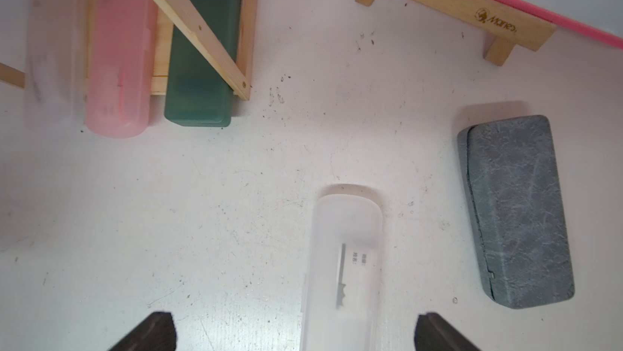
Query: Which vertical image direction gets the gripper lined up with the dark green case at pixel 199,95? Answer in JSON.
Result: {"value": "up"}
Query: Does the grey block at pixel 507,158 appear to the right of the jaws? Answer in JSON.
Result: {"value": true}
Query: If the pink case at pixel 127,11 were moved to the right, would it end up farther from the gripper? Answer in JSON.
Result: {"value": false}
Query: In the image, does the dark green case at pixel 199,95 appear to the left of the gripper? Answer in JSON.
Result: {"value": true}
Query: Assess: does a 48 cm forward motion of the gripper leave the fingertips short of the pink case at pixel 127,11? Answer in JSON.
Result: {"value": false}
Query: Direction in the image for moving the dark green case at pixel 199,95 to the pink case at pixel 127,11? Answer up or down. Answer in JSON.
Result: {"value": "up"}
